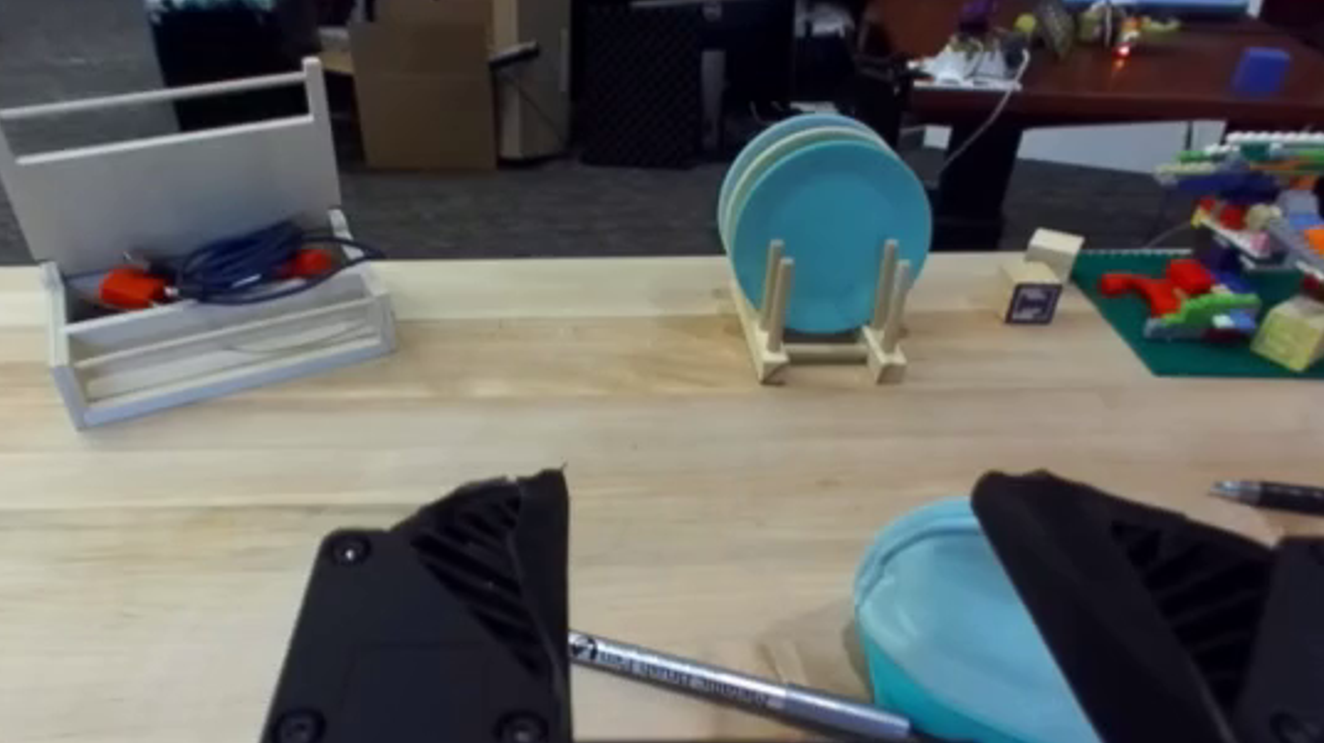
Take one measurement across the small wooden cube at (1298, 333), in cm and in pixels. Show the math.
Real span: about 3.7 cm
Edge pixels: (1283, 364), (1314, 302)
Apparent span = sqrt((1314 - 1283)^2 + (364 - 302)^2) = 69 px
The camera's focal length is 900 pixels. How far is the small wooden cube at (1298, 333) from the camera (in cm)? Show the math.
Distance from the camera = focal length * real span / apparent span = 900 * 3.7 / 69 = 48.3 cm
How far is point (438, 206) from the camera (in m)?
2.921
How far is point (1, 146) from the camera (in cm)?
48.7
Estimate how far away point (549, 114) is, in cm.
318.8
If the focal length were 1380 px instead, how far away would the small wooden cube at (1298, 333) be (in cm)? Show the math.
Distance from the camera = focal length * real span / apparent span = 1380 * 3.7 / 69 = 74.0 cm
